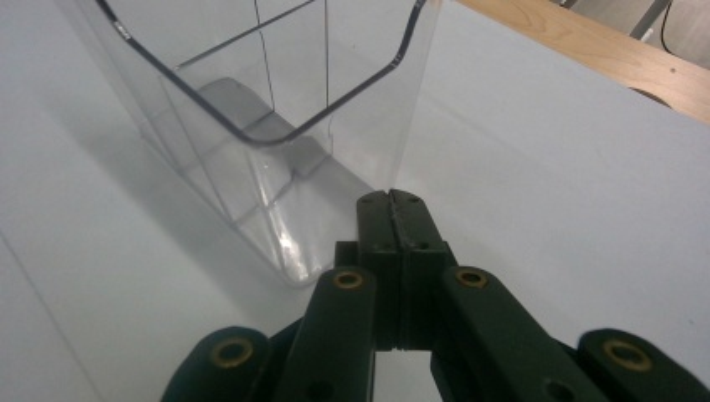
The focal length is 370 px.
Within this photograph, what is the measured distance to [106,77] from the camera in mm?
202

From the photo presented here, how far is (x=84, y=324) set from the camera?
5.33 inches

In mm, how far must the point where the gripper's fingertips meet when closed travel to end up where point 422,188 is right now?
68

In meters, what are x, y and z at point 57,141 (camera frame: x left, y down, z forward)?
(0.149, -0.030, 0.181)

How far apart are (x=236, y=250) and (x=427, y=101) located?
132mm

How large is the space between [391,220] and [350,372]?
47 mm

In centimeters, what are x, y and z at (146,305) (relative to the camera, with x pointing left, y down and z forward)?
(8.0, 4.1, 14.0)

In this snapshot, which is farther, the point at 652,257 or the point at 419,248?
the point at 652,257

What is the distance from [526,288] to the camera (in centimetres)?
15.0

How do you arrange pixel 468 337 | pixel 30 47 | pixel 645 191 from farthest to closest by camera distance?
pixel 30 47 > pixel 645 191 > pixel 468 337

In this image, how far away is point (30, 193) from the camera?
0.540 ft

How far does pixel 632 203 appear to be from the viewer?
176mm

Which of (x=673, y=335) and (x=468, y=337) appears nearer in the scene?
(x=468, y=337)

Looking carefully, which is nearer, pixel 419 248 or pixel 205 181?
pixel 419 248

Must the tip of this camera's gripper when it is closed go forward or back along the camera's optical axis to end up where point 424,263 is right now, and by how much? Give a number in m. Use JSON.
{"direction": "back", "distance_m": 0.035}

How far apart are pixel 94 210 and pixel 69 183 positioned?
0.022 meters

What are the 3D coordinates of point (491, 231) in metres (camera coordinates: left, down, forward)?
(-0.062, 0.014, 0.164)

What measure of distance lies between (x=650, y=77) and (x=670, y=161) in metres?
0.109

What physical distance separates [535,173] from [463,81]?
0.240 feet

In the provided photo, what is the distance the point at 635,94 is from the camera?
221 millimetres

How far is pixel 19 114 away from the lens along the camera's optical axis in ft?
0.623

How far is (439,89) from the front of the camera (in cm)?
21.5

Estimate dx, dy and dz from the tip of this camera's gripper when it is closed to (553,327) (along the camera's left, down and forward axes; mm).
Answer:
(-69, 43, 29)

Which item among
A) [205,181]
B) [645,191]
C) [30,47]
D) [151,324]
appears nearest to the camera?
[151,324]

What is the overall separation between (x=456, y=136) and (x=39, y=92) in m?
0.230

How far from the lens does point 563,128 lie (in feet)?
0.664

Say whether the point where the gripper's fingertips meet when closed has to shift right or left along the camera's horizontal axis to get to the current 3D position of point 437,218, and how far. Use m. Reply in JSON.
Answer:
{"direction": "right", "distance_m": 0.029}
